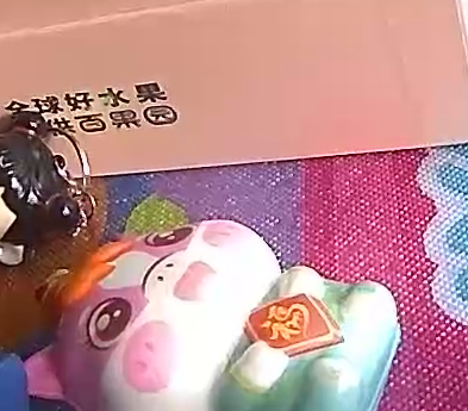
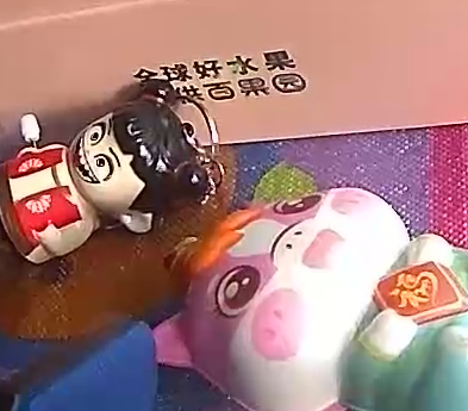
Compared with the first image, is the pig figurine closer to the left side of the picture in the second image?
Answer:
No
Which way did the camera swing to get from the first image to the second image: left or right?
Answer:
Left
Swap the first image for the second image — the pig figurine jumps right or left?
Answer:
Right
